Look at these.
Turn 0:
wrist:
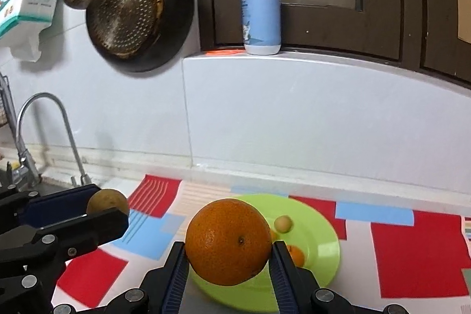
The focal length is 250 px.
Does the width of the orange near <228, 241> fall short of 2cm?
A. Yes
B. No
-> B. No
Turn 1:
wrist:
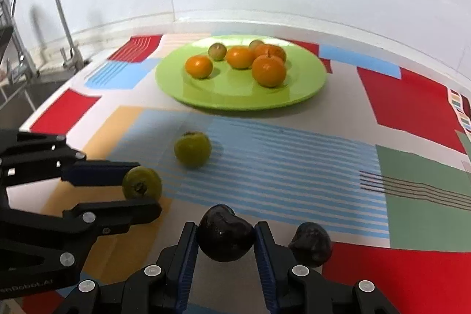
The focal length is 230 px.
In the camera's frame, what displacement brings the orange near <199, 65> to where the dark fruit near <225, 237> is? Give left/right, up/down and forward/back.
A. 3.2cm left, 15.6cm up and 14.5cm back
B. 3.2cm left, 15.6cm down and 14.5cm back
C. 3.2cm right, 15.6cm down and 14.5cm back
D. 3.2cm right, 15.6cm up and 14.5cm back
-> C. 3.2cm right, 15.6cm down and 14.5cm back
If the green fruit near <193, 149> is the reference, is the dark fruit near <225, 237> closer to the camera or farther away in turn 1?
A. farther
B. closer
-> B. closer
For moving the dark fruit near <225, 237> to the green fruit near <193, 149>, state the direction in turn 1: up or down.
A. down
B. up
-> B. up
